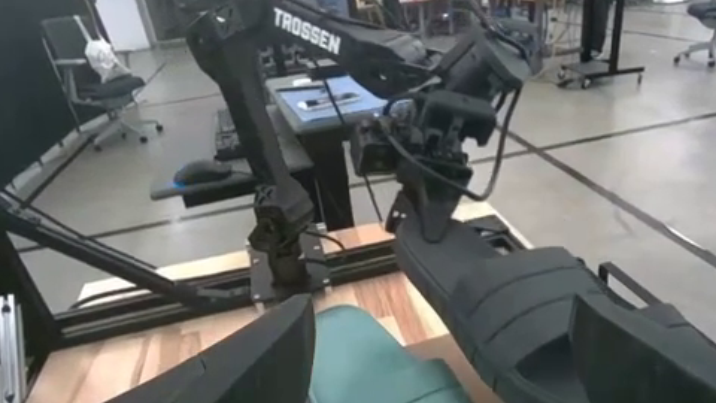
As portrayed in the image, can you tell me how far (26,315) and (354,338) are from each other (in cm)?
54.0

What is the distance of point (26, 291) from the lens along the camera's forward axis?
2.237ft

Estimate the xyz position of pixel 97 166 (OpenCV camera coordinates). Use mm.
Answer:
(-2088, -275, 4088)

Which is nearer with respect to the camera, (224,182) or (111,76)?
(224,182)

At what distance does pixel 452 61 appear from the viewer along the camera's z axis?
1.611 ft

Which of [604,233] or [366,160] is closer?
[366,160]

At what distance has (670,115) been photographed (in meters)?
3.584

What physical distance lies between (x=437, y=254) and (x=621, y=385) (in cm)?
32.5

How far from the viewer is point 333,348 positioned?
38.6 centimetres

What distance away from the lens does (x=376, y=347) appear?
38.2cm

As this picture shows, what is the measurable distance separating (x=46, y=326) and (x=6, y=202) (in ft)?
0.622

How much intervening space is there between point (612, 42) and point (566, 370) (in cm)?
514.2

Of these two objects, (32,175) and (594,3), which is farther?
(594,3)

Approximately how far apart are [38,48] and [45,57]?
0.080 meters

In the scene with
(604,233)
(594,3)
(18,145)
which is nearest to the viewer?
(604,233)

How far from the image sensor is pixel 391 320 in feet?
2.228

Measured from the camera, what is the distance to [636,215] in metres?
2.424

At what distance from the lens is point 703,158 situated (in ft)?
9.567

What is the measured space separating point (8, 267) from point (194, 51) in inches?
14.67

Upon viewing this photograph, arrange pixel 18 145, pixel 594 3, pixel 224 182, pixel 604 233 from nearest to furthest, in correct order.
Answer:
pixel 224 182 < pixel 604 233 < pixel 18 145 < pixel 594 3

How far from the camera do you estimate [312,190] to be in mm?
1155

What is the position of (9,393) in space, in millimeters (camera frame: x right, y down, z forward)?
(-442, 245, 636)

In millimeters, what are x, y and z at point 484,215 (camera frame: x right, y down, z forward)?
(236, 27, 887)
